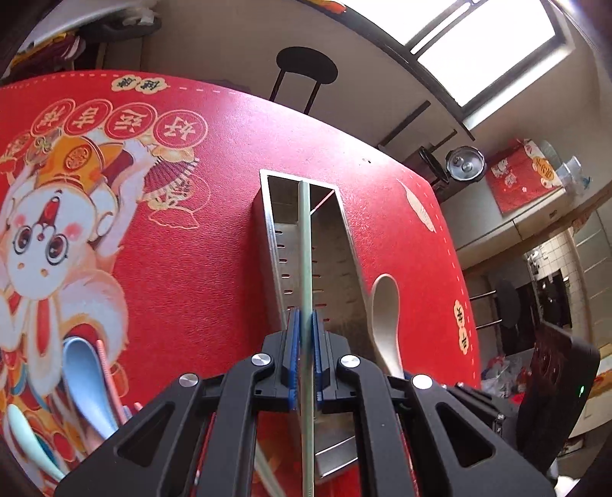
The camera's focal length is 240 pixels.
> depth of the spot at pixel 467,278
Give it in m. No need to be exact.
1.9 m
> For this image, determine the depth of the spot at pixel 484,346. Give it in m. No need to be exact.
2.0 m
> So how far is the spot at pixel 467,195 from the spot at pixel 467,278, in m? No need to be exact.
0.9 m
> Of the spot at pixel 241,379 and the spot at pixel 477,211, which is a longer way from the camera?
the spot at pixel 477,211
